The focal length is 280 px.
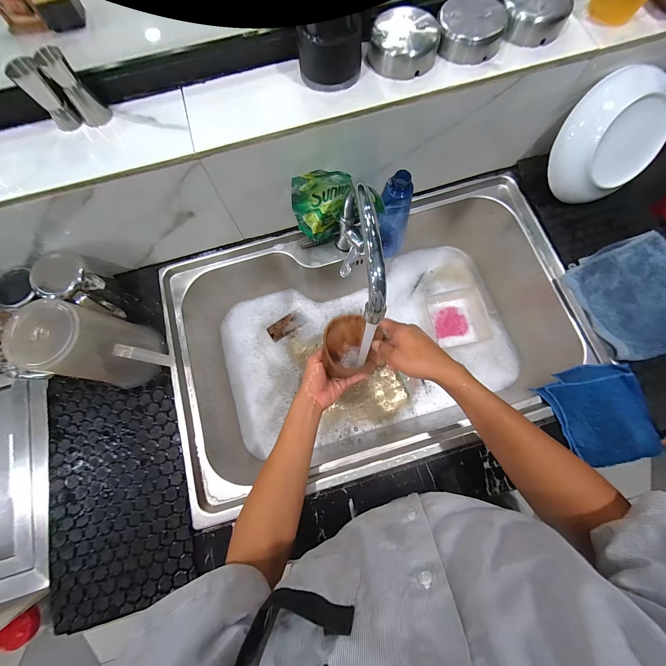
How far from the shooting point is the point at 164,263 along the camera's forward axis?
0.600 meters

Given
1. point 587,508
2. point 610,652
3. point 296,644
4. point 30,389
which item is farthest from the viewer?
point 30,389

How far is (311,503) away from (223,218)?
52.2 cm

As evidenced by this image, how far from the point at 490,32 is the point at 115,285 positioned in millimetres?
756

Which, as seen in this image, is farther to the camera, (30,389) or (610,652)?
(30,389)

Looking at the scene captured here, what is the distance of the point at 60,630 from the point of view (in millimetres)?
431

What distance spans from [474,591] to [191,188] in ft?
1.896

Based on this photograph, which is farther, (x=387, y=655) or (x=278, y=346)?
(x=278, y=346)

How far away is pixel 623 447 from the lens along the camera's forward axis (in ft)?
1.496

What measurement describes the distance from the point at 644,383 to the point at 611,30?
1.831 ft

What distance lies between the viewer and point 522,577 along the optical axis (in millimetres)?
208

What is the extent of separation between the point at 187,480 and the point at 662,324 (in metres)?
0.868

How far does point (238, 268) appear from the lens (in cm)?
66.4

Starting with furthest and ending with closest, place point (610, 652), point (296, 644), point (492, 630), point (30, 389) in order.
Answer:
point (30, 389)
point (296, 644)
point (492, 630)
point (610, 652)

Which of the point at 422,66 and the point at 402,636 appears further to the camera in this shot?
the point at 422,66

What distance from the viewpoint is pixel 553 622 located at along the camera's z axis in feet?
0.567

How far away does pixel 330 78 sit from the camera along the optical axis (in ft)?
1.336

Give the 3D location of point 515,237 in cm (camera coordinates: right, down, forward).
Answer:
(39.3, -20.6, 60.9)

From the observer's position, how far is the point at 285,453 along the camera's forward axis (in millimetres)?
430

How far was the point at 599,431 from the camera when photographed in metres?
0.464

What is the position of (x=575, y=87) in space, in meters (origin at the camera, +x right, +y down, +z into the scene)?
(0.413, -0.419, 0.482)

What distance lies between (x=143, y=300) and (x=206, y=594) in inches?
19.97

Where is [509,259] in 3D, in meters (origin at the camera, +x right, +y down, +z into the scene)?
(0.400, -0.167, 0.641)
